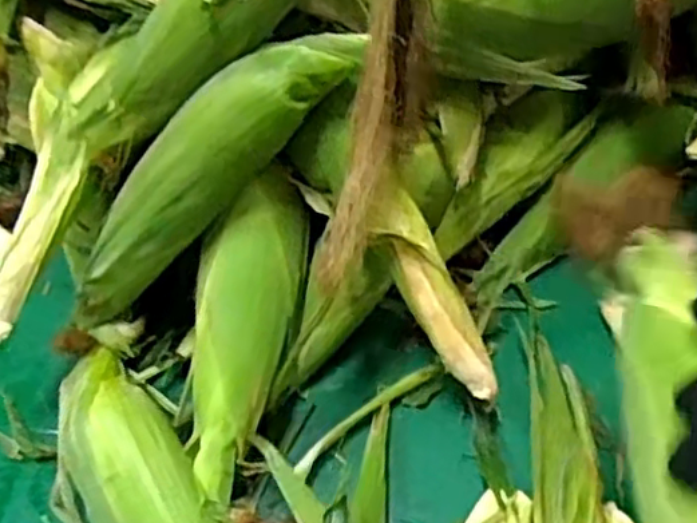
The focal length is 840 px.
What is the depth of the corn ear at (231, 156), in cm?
51.7
